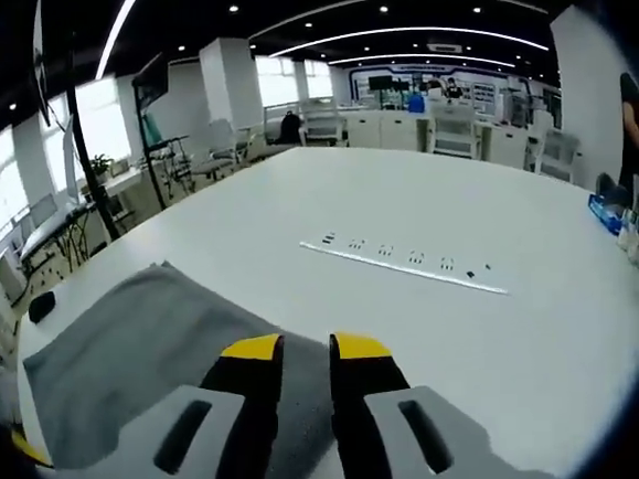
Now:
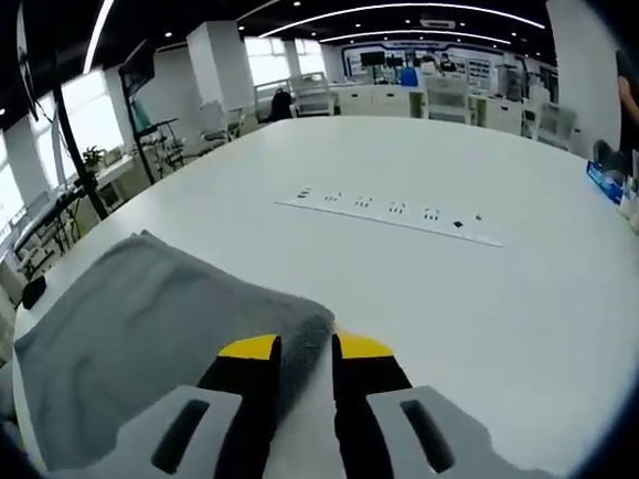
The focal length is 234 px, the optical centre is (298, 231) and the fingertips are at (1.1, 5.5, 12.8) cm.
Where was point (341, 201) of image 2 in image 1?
[364, 249]
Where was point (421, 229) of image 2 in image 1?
[433, 277]
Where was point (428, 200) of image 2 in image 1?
[442, 248]
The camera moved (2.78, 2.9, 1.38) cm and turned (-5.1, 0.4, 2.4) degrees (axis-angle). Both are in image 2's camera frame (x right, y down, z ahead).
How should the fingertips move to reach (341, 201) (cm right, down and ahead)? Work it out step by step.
Match in image 1: (364, 249)
Lens distortion: small
With the camera's turn undone = (364, 249) rotated by (5.1, -0.4, -2.4) degrees = (362, 225)
Shift in y = 225 - 201 = 24 px
Pixels from centre = 225 - 231 = -6 px
Depth = (focal length · move down - pixels from centre · move ahead) / shift = (234 · 2.9 - (-6) · 1.38) / 24 = (678.6 - (-8.28)) / 24 = 686.88 / 24 = 28.6 cm
Right of the camera = (x - centre x) · depth / focal length = (341 - 298) · 28.6 / 234 = 5.3 cm
Down from the camera = (y - centre y) · depth / focal length = (201 - 231) · 28.6 / 234 = -3.7 cm
Offset = (right, down, depth) - fingertips = (5.3, -3.7, 28.6) - (1.1, 5.5, 12.8) = (4.2, -9.2, 15.8) cm
Between the fingers? no
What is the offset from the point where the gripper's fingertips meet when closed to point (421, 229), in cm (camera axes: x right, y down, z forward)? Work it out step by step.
Match in image 1: (433, 277)
Lens distortion: too large to triangulate
Estimated depth ≈ 21.7 cm
Right of the camera ≈ 12.6 cm
Down from the camera ≈ -0.2 cm
Offset = (right, down, depth) - fingertips = (12.6, -0.2, 21.7) - (1.1, 5.5, 12.8) = (11.5, -5.7, 8.9) cm
Between the fingers? no
